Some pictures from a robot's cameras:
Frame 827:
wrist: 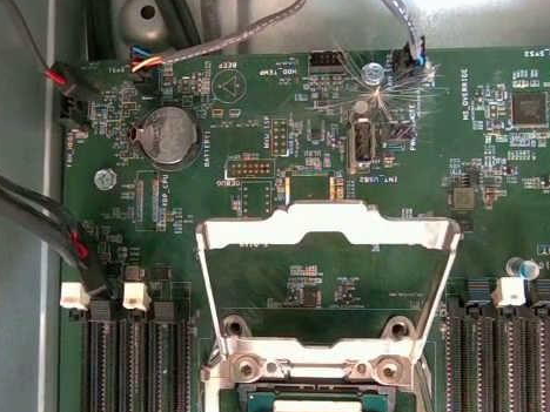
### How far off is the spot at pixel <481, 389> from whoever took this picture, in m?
0.149 m.

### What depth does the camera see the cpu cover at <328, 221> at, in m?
0.105 m.

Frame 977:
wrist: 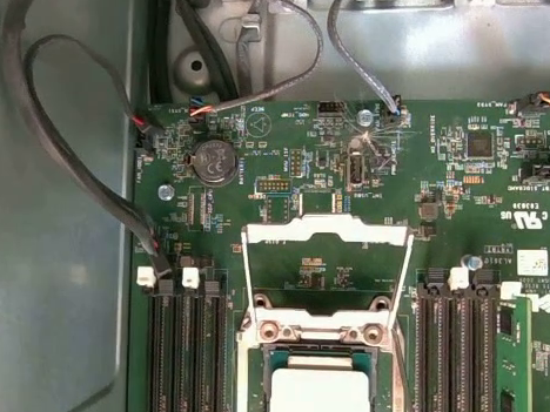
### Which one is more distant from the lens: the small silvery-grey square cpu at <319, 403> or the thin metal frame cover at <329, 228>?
The small silvery-grey square cpu.

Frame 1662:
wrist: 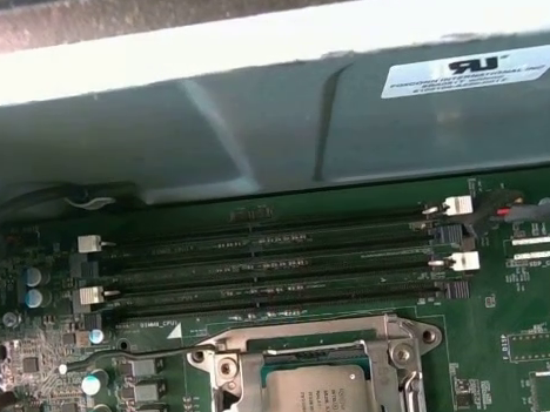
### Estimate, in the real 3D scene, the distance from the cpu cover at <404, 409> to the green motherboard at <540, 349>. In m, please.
0.058 m.

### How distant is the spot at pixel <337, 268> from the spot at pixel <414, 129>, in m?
0.079 m.

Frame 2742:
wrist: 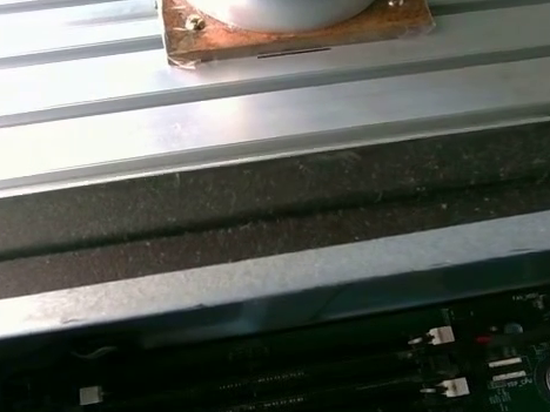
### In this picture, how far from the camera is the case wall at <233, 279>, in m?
0.060 m.

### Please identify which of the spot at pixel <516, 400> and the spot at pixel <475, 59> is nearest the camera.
The spot at pixel <516, 400>.

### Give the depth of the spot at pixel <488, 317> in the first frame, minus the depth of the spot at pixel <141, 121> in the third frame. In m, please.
0.035 m.

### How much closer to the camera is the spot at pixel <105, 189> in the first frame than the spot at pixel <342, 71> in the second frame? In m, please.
0.077 m.

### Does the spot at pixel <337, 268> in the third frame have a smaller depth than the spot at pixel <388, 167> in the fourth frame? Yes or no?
No.

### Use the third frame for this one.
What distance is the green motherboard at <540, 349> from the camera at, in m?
0.183 m.

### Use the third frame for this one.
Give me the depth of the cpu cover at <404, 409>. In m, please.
0.178 m.

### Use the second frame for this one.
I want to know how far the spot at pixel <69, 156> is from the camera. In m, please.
0.141 m.

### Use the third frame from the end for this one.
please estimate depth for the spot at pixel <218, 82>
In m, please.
0.239 m.

